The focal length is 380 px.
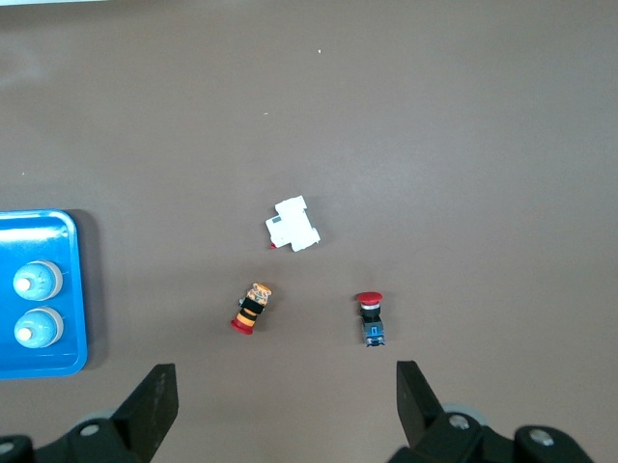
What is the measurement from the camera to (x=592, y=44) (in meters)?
0.570

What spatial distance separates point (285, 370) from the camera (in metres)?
0.608

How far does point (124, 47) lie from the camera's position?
0.584 m

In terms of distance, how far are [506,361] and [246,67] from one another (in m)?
0.627

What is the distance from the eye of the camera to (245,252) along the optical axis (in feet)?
1.962

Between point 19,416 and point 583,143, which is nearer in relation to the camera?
point 583,143

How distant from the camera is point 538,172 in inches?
22.95

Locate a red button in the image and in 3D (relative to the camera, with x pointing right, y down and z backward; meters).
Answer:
(372, 316), at (0.093, 0.128, -0.570)

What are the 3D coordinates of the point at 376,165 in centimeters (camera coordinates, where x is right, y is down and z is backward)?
(10.2, -10.6, -58.7)

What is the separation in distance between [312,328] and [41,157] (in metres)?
0.516

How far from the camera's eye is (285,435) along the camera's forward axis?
614 mm

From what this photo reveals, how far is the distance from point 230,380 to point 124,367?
177 millimetres

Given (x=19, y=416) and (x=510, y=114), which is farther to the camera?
(x=19, y=416)

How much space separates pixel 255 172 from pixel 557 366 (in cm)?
57.9

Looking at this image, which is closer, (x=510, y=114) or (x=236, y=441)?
(x=510, y=114)

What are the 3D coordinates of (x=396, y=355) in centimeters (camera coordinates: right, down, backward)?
(13.8, 19.8, -60.3)

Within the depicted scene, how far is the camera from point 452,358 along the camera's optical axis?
0.602 metres

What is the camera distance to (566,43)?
1.874ft
